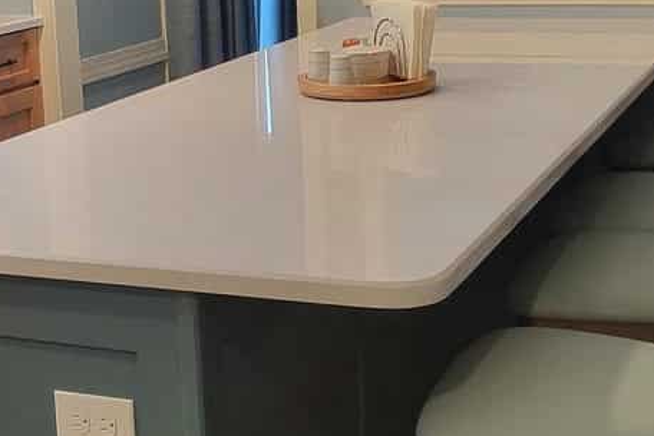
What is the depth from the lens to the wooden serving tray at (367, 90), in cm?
269.5
